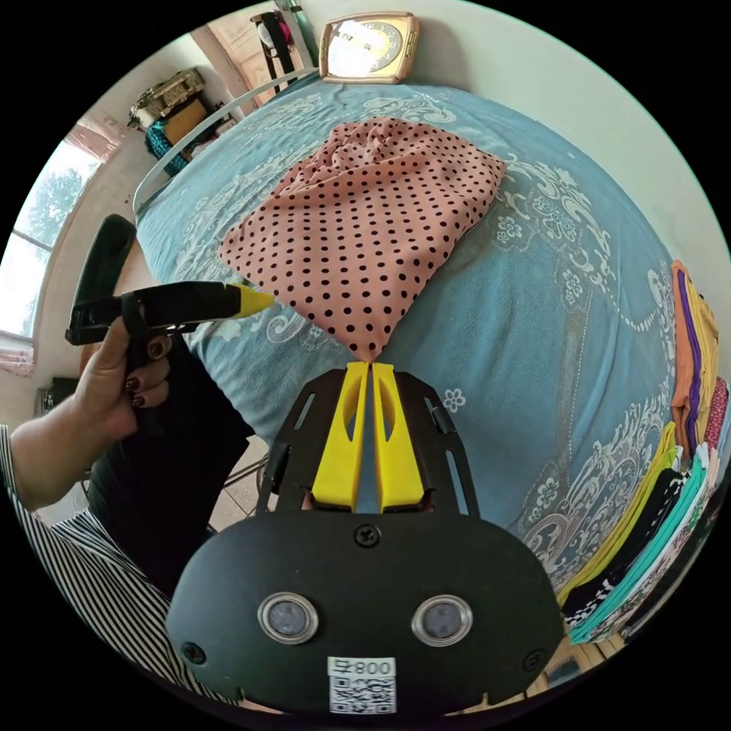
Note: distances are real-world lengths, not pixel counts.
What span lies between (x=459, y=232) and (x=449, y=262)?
45mm

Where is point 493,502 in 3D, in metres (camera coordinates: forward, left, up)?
(0.204, -0.159, -0.159)

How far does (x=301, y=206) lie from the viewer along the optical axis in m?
0.247

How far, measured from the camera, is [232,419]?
379 mm

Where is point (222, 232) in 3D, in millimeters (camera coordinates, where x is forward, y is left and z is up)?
(307, 275, 270)

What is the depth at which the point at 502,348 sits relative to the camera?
0.225 meters

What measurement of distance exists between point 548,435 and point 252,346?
408mm

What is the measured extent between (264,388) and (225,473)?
0.889ft

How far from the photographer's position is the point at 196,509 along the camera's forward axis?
10.00 inches

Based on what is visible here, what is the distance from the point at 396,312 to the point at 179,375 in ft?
1.124

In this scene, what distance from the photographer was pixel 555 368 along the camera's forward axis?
21.2 centimetres

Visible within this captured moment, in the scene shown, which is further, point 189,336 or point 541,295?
point 189,336

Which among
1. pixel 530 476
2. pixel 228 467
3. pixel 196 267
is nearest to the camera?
pixel 530 476

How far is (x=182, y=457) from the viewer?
0.248 meters

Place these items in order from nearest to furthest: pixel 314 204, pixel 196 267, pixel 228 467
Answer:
pixel 314 204 → pixel 196 267 → pixel 228 467

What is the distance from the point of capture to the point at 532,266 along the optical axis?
0.229 meters

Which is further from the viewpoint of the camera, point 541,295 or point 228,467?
point 228,467

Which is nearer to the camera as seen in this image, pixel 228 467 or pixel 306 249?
pixel 306 249

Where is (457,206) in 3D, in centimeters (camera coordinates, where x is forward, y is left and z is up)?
(21.6, -12.3, 21.8)

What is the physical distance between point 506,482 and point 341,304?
11.11 inches

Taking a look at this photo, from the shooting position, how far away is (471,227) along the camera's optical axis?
248 mm

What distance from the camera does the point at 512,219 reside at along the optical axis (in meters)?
0.240

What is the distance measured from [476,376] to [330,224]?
266mm
